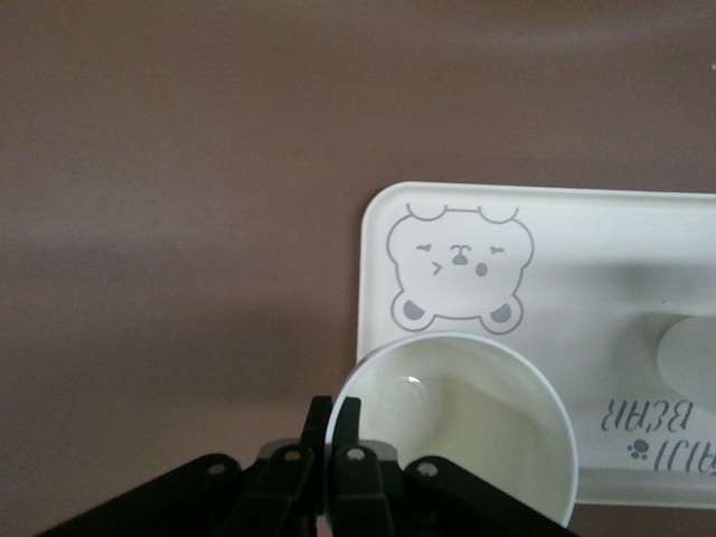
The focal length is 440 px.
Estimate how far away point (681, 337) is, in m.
0.293
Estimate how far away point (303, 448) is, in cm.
12.2
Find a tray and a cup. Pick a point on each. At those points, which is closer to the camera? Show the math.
Tray: pixel (575, 276), depth ~ 30.6 cm
Cup: pixel (453, 396), depth ~ 20.2 cm
Depths: 20.2 < 30.6
Closer to the camera: cup
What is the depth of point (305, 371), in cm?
31.2
